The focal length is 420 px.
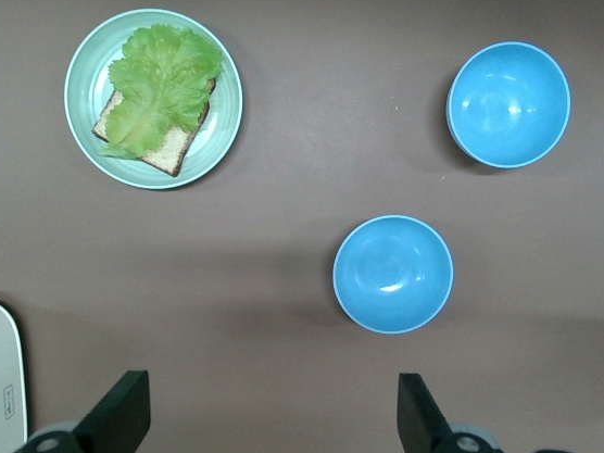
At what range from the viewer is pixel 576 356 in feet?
1.755

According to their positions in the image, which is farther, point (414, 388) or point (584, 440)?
point (584, 440)

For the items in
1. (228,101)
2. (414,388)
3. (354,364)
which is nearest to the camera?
(414,388)

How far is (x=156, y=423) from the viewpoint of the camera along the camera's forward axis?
0.536m

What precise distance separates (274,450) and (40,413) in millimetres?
301

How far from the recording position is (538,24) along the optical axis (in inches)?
19.46

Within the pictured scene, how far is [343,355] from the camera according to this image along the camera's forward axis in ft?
1.741

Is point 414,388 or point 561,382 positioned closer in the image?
point 414,388

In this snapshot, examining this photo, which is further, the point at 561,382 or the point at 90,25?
the point at 561,382

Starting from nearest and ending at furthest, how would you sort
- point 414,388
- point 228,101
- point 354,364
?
1. point 414,388
2. point 228,101
3. point 354,364

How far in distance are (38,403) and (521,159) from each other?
65.6cm

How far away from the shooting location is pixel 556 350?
0.534m

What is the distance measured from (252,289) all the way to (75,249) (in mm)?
222

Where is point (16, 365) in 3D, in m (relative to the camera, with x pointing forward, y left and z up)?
(0.502, 0.342, -0.167)

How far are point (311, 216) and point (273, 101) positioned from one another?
14.5 centimetres

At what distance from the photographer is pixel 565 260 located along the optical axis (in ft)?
1.714

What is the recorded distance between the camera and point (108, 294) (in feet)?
1.701

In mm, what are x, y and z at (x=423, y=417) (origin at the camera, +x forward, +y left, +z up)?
(118, -34, -54)

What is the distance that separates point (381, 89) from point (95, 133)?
0.339 metres

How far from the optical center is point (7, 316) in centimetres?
50.3

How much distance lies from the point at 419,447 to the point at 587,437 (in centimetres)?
58.3

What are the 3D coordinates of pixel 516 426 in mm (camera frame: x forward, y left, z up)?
(543, -278, -259)

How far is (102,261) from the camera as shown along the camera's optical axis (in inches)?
20.25
